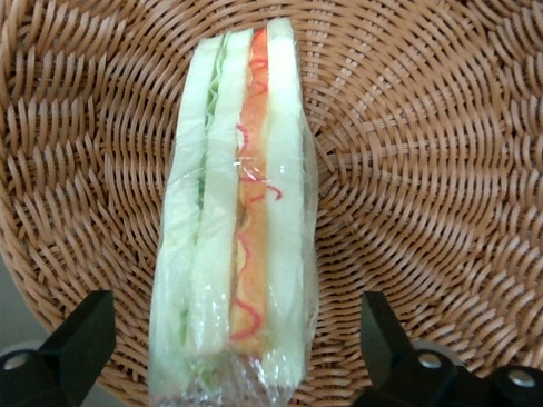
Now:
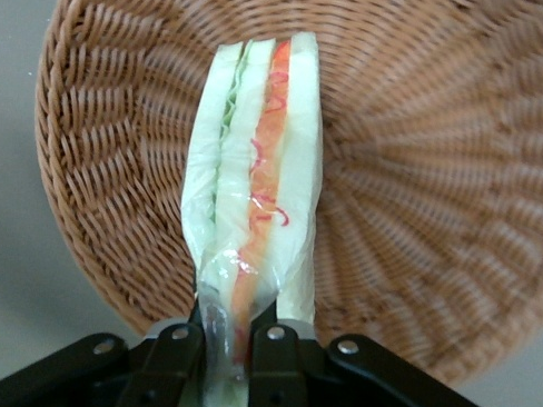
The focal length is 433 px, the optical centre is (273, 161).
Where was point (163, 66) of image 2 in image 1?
[128, 74]
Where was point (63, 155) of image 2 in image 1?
[11, 179]
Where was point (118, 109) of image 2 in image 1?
[77, 124]
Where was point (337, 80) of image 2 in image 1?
[327, 83]
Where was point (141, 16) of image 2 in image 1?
[101, 16]
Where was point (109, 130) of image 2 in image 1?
[67, 149]
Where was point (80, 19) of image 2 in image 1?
[27, 18]
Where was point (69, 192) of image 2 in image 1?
[18, 224]
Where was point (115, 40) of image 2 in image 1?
[70, 44]
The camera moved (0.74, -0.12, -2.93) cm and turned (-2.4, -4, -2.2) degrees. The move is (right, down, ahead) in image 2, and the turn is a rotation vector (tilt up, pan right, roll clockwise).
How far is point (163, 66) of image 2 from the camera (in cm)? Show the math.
In image 1: (128, 74)
Lens distortion: small
Without the rotation = (128, 74) rotated by (2.4, 4, 2.2) degrees = (163, 52)
Parallax in y = 52 − 66 = -14 px
Pixels from centre = 52 − 161 = -109 px
Depth = (focal length × move down − pixels from centre × move ahead) / parallax = (433 × (-0.12) − (-109) × (-2.93)) / (-14) = (-51.96 − 319.37) / (-14) = -371.33 / (-14) = 26.5 cm
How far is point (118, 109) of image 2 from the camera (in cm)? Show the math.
In image 1: (77, 124)
Lens distortion: small
Without the rotation = (77, 124) rotated by (2.4, 4, 2.2) degrees = (113, 100)
Parallax in y = 100 − 109 = -9 px, too small to triangulate
Depth by eye ≈ 26.1 cm
